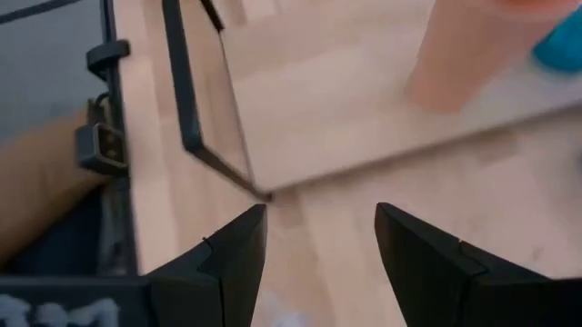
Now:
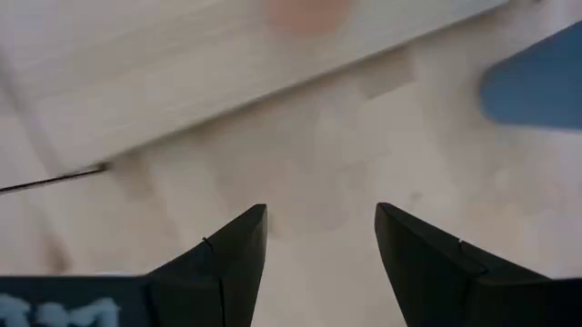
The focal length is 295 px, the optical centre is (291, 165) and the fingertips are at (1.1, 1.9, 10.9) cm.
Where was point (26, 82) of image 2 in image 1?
[249, 130]
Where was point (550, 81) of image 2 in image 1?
out of view
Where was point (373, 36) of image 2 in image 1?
[488, 115]
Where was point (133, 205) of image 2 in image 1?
[285, 235]
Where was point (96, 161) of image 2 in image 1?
[268, 190]
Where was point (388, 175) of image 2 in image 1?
[506, 230]
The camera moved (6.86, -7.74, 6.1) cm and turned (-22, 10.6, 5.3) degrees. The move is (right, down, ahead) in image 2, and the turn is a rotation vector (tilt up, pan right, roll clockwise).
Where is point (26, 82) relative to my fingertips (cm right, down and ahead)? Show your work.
In image 1: (249, 130)
Lens distortion: small
Without the rotation = (249, 130) rotated by (22, -10.6, -5.3) degrees = (171, 6)
Shift in x = 171 - 26 = 145 px
Pixels from centre = 171 - 291 = -120 px
Depth = (focal length * move right - pixels from centre * move ahead) / shift = (295 * 6.86 - (-120) * 6.1) / 145 = (2023.7 - (-732)) / 145 = 2755.7 / 145 = 19.0 cm
Right of the camera: about -17.3 cm
Down from the camera: about -5.5 cm
Offset = (right, down, depth) - fingertips = (-17.3, -5.5, 19.0) - (1.1, 1.9, 10.9) = (-18.4, -7.4, 8.1) cm
Would the fingertips close on that exact spot? no
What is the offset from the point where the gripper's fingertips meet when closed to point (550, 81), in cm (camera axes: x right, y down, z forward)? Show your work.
In image 1: out of view, so can't triangulate
Estimated depth: about 17.2 cm
Right of the camera: about 15.3 cm
Down from the camera: about -5.0 cm
Offset = (right, down, depth) - fingertips = (15.3, -5.0, 17.2) - (1.1, 1.9, 10.9) = (14.2, -6.9, 6.3) cm
Would the fingertips close on that exact spot? no
